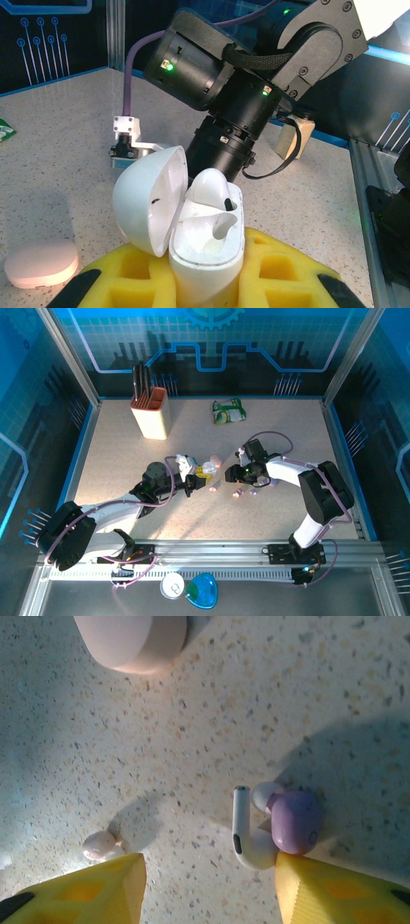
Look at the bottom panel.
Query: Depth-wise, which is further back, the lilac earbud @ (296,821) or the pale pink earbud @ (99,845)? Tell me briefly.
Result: It's the pale pink earbud.
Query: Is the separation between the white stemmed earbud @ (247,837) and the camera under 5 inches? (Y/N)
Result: Y.
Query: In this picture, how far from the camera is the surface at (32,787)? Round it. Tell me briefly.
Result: Close to 8 inches.
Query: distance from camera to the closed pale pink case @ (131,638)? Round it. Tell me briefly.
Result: Maybe 3 inches.
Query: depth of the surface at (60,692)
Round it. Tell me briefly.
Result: Depth: 6 inches.
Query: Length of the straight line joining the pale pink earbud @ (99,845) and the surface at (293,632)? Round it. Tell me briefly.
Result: Just about 5 inches.
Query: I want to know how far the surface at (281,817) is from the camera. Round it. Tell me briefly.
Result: Estimated at 3 inches.
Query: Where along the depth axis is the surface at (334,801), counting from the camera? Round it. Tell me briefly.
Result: That's 3 inches.
